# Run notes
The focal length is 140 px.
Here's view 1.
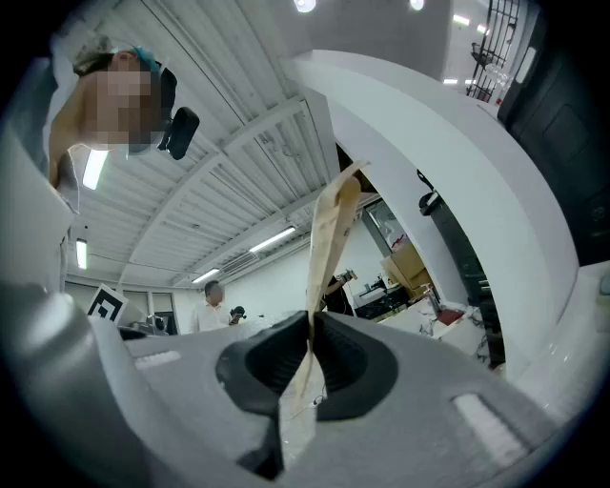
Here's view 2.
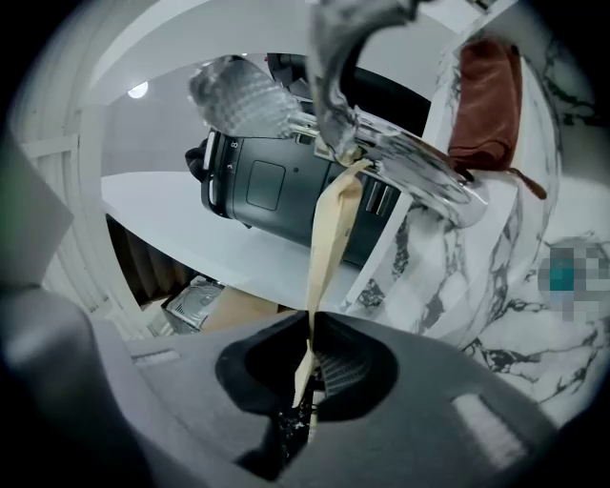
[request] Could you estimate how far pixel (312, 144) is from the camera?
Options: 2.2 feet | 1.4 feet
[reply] 1.4 feet
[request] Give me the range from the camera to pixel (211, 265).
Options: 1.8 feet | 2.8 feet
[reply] 1.8 feet
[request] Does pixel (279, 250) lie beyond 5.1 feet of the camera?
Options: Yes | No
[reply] No
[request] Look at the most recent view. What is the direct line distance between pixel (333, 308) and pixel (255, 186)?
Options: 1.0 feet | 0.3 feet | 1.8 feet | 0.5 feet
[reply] 1.8 feet
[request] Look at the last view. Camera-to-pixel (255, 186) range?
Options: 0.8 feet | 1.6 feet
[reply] 1.6 feet
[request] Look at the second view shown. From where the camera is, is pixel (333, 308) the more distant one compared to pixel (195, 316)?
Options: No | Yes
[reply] No
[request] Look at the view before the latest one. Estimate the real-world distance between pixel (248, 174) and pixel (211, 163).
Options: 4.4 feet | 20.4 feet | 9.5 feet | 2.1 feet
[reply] 2.1 feet
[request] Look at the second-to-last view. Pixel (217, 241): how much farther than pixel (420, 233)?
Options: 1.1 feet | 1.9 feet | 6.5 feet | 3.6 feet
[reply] 6.5 feet
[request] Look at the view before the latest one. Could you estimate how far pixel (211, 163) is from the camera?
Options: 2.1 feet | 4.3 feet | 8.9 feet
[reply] 4.3 feet
